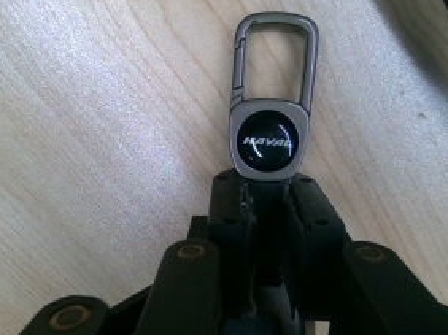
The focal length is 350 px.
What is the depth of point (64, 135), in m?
0.102
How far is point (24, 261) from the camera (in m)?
0.115
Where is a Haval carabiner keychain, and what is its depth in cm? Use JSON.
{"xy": [267, 119], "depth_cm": 7.5}
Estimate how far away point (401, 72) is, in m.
0.097
